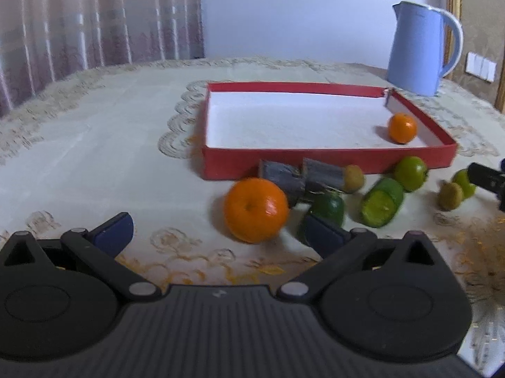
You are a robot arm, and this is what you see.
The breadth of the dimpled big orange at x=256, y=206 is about 4.3 centimeters.
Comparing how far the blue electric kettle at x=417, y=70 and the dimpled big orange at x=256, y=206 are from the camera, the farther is the blue electric kettle.
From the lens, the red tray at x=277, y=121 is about 33.1 centimeters away.
